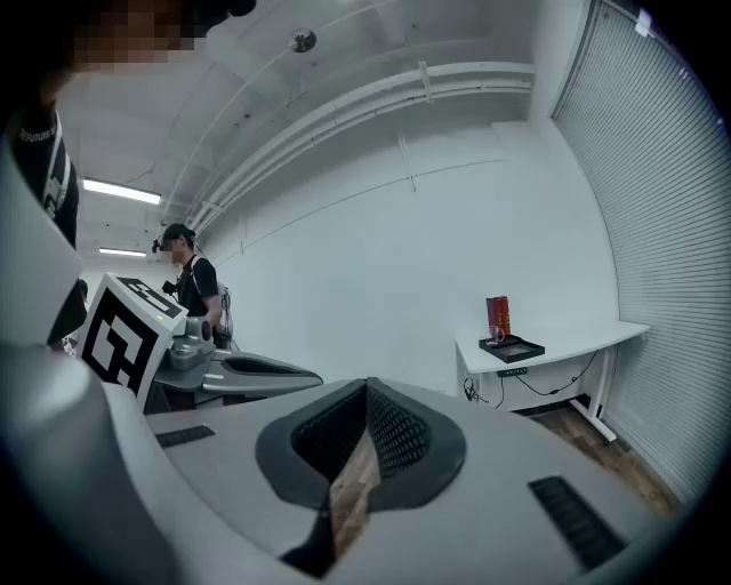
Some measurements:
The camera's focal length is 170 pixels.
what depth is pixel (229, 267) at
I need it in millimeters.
2342 mm.

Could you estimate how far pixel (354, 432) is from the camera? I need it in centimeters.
8.5 cm.

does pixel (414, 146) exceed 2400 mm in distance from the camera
No.

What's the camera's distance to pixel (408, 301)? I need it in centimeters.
133.1 cm.

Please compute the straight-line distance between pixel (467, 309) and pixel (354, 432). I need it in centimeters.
132.4 cm.

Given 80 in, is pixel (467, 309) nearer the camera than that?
Yes.

